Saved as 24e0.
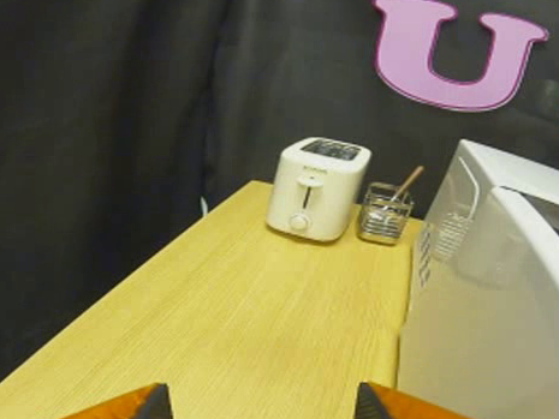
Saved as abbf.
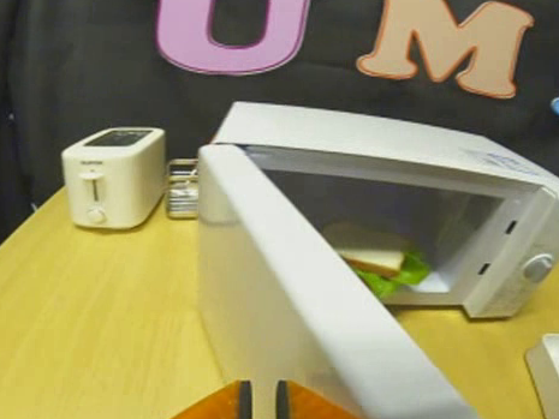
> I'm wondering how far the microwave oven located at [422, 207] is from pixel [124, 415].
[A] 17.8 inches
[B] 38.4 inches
[A] 17.8 inches
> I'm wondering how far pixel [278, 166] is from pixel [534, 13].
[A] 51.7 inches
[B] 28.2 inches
[B] 28.2 inches
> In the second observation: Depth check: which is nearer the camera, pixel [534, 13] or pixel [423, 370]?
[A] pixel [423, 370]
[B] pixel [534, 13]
[A] pixel [423, 370]
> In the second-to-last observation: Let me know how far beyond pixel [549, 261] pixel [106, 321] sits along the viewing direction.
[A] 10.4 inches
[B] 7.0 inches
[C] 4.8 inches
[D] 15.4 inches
[B] 7.0 inches
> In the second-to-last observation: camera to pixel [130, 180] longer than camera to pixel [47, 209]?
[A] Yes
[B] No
[A] Yes
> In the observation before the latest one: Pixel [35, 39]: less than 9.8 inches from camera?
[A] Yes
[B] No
[B] No
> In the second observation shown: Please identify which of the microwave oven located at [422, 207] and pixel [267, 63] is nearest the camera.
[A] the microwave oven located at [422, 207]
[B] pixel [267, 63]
[A] the microwave oven located at [422, 207]
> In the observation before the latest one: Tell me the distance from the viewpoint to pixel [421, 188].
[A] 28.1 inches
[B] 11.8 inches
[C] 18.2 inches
[A] 28.1 inches
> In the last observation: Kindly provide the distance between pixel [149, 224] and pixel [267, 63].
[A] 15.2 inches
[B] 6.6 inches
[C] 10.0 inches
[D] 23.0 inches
[A] 15.2 inches
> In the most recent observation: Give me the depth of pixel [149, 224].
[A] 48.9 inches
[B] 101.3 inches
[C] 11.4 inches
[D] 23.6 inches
[D] 23.6 inches
